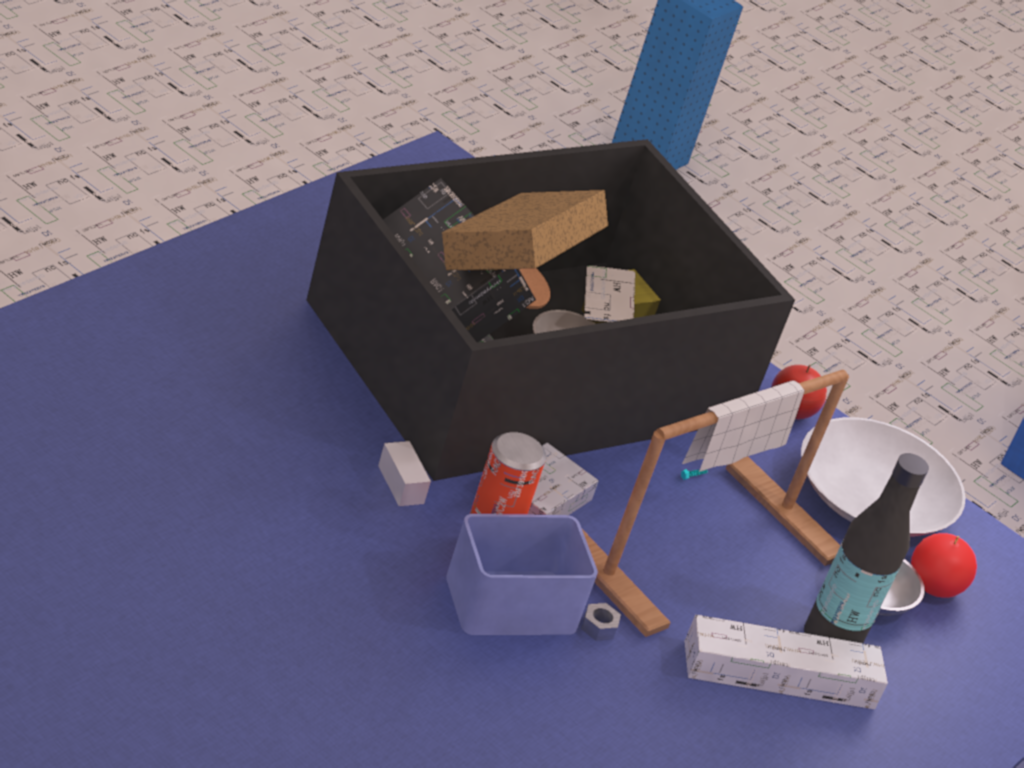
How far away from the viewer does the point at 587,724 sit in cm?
205.8

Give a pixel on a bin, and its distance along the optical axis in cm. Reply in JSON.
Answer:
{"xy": [520, 555], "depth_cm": 217.7}

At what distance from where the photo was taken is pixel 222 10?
4.104 m

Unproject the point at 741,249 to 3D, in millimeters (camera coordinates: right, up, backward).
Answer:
(247, 145, -2426)

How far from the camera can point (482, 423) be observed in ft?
7.376

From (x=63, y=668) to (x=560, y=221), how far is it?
0.684 m

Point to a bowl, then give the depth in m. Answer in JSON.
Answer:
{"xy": [869, 464], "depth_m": 2.462}

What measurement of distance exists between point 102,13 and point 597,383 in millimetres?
1991

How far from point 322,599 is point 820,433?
1.796 ft

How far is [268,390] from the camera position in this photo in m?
2.317

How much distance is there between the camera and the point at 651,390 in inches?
92.65

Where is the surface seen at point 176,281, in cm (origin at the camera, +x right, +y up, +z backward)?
(-36.0, 11.0, -242.1)

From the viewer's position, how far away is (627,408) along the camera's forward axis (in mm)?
2353

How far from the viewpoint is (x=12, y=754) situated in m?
1.868

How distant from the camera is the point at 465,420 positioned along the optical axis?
2232 mm

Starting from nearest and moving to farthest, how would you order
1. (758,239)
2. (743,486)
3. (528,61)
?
(743,486), (758,239), (528,61)

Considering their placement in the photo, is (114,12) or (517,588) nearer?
(517,588)

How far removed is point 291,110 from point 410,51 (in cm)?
35.1

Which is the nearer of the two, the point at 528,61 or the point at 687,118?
the point at 687,118
